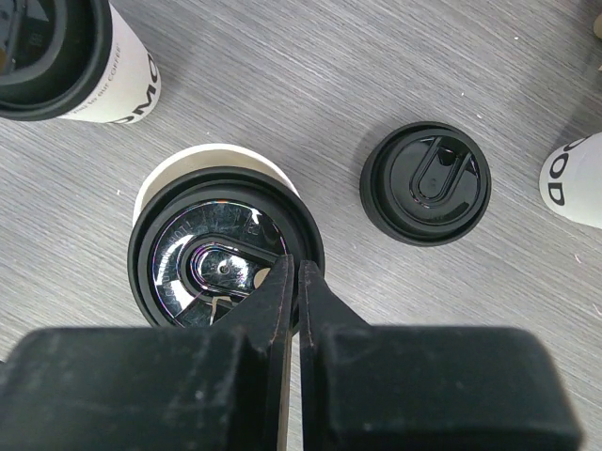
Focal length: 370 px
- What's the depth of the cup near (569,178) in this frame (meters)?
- Maybe 0.252 meters.
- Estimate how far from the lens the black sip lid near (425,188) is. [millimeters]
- 250 millimeters or so.
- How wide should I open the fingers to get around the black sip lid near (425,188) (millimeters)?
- Something like 85 millimeters.
